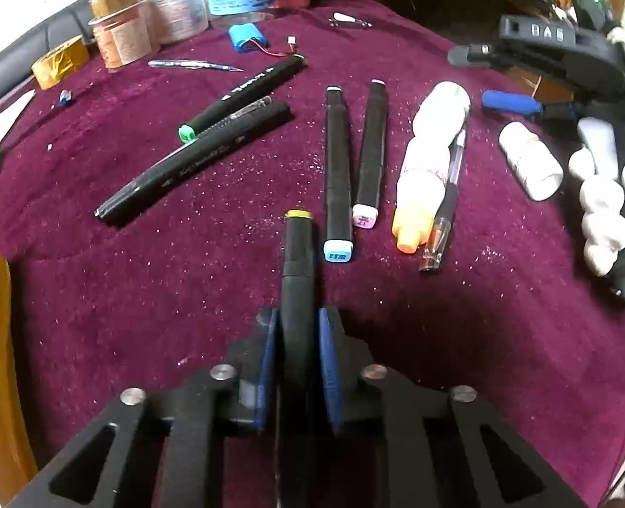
1. Quick one: depth of the point at <210, 44>? [metres] Reply in plain English.
The estimated depth of the point at <210, 44> from the camera is 0.279 meters.
2. Quick one: depth of the point at <302, 20>? [metres] Reply in plain English.
The estimated depth of the point at <302, 20> from the camera is 0.314 meters.
3. Quick one: depth of the point at <391, 229>? [metres] Reply in plain English.
The estimated depth of the point at <391, 229> from the camera is 0.155 meters.
